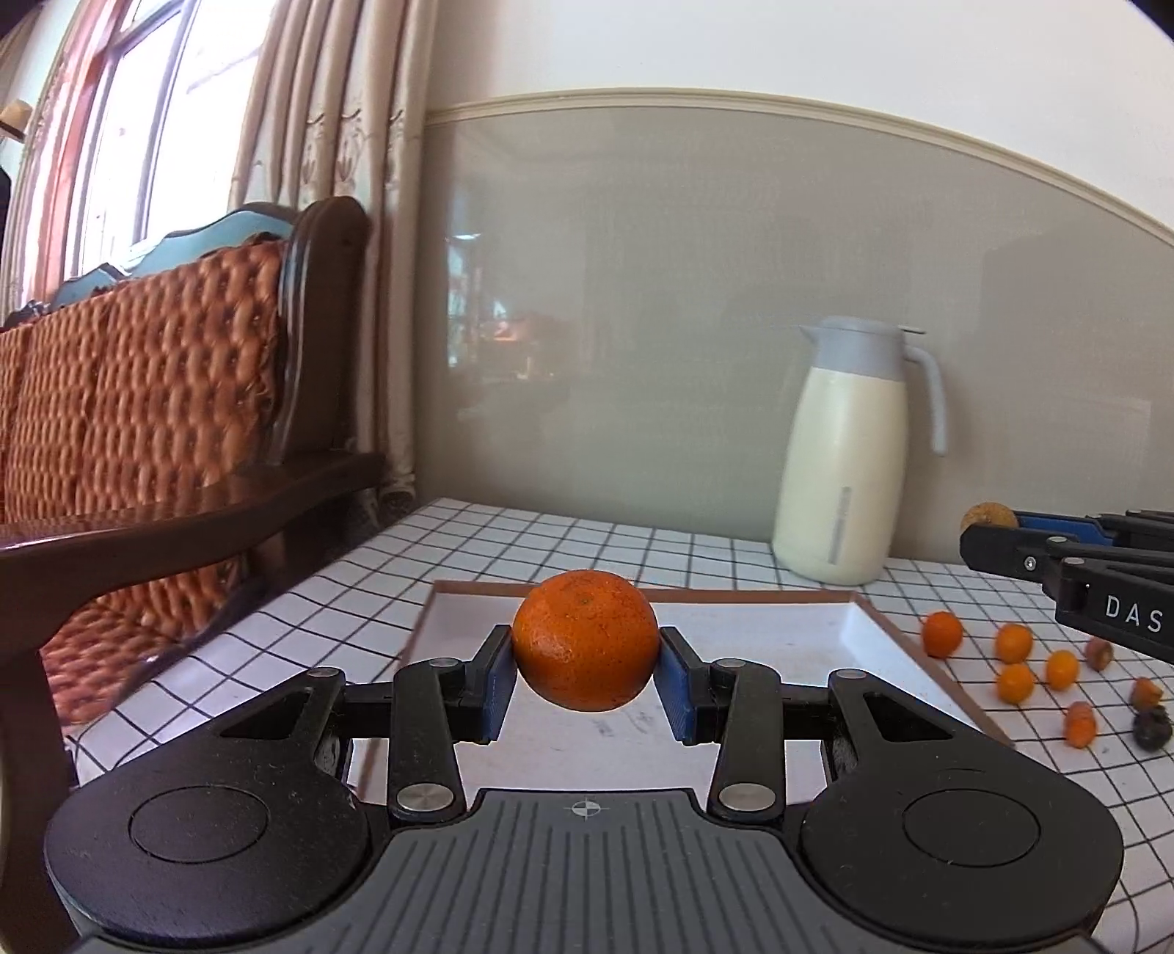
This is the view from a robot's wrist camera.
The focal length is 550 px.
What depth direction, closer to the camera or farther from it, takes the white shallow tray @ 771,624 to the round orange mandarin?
closer
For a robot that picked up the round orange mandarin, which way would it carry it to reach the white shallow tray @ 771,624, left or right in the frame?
right
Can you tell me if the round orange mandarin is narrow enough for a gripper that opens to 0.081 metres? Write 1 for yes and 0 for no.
1
